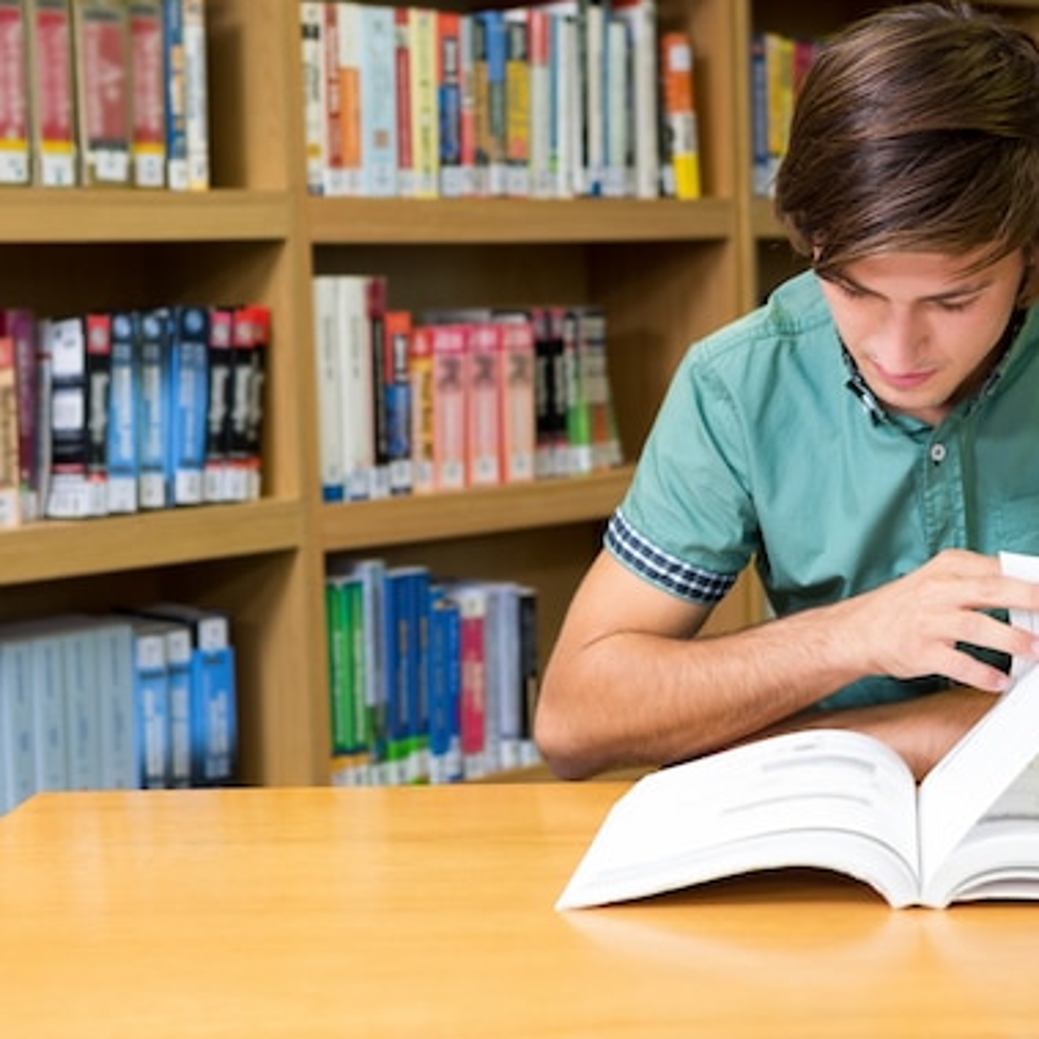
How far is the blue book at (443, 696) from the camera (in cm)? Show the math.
Endpoints: (441, 588), (447, 782)
Actual size ~ 26.5 cm
Size in pixels = sqrt((447 - 441)**2 + (782 - 588)**2) = 194 px
Focal length ~ 2070 px
Distance from the camera = focal length * actual size / size in pixels = 2070 * 26.5 / 194 = 282.8 cm
